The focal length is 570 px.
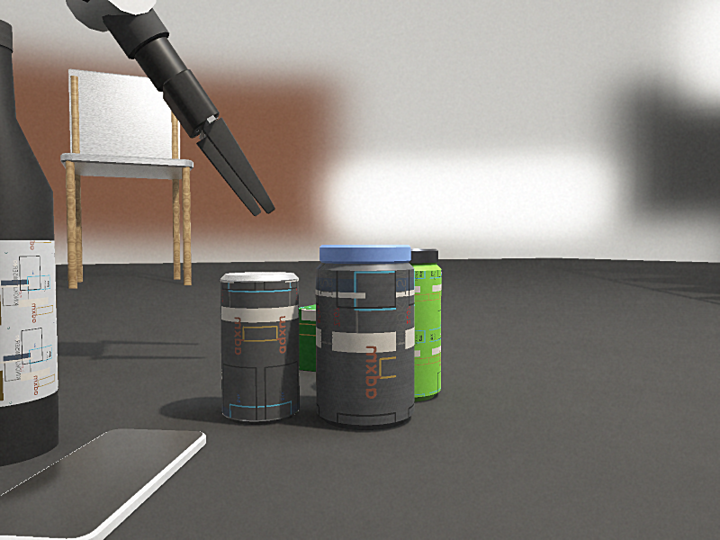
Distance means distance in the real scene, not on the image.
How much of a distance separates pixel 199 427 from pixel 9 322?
16.0 cm

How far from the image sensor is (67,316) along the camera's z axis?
3.871ft

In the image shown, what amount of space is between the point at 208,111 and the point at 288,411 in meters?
0.365

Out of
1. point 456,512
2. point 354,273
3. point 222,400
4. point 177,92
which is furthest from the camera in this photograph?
point 177,92

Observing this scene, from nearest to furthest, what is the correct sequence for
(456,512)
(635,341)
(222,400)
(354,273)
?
1. (456,512)
2. (354,273)
3. (222,400)
4. (635,341)

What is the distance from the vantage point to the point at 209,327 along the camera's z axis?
1020 mm

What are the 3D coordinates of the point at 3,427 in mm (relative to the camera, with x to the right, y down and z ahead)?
(-237, 104, 377)

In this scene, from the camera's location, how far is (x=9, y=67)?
39.7 centimetres

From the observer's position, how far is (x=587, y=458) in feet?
1.279

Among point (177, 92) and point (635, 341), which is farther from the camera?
point (635, 341)

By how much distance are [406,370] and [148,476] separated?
207 millimetres

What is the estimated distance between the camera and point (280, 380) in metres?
0.466

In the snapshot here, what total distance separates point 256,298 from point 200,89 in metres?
0.313

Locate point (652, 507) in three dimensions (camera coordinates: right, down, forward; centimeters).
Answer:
(16.3, 13.2, 31.8)

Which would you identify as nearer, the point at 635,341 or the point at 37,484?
the point at 37,484

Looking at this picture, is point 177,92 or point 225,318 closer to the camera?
point 225,318

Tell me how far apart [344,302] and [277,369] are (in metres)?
0.081

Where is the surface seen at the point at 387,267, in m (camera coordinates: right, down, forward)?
(0.021, -0.002, 0.445)

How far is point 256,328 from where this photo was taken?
457mm

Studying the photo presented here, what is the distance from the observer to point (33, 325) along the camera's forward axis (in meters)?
0.391

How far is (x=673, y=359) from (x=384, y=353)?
0.476 metres

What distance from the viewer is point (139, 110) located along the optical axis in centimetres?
237.1

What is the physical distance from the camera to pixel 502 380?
0.616 meters
